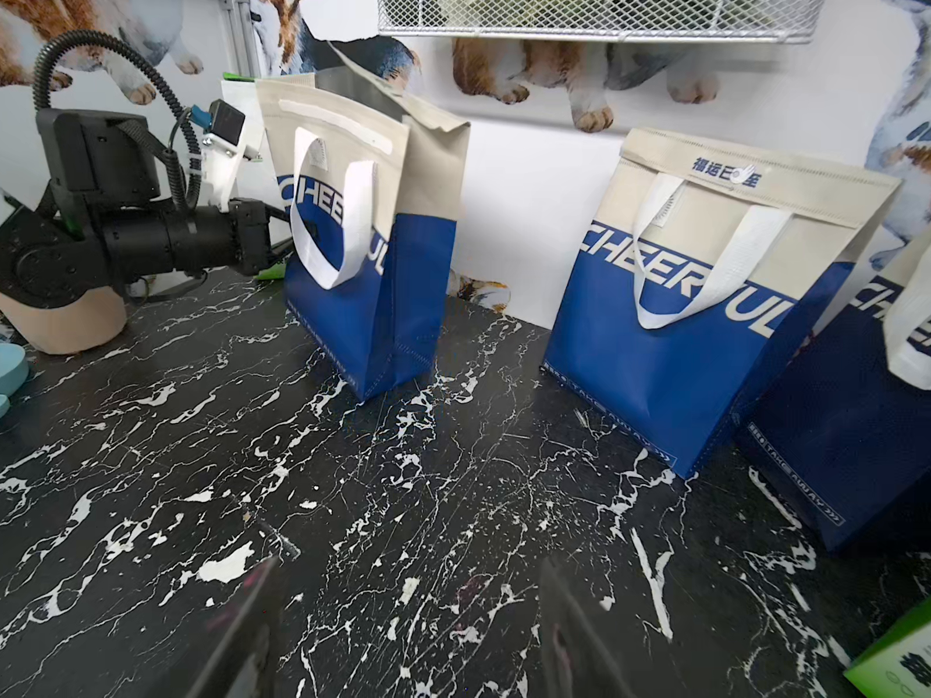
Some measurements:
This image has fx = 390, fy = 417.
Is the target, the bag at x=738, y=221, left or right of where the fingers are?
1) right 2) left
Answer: 1
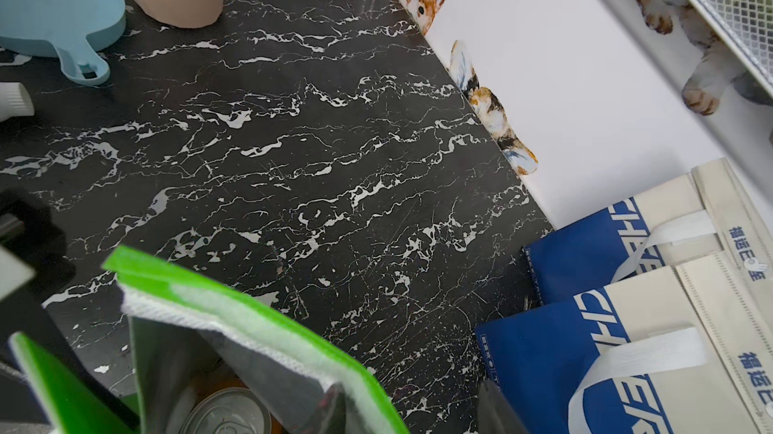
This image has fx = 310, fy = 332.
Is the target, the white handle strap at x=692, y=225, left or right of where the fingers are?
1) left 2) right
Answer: 2
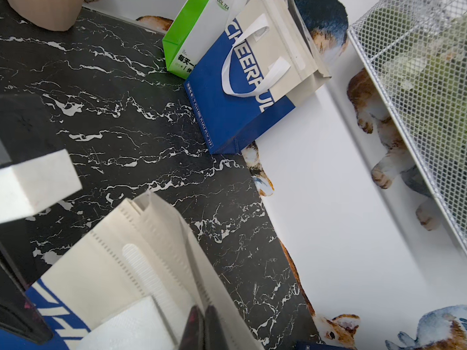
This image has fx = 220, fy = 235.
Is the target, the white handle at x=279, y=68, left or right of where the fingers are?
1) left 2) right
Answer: 2
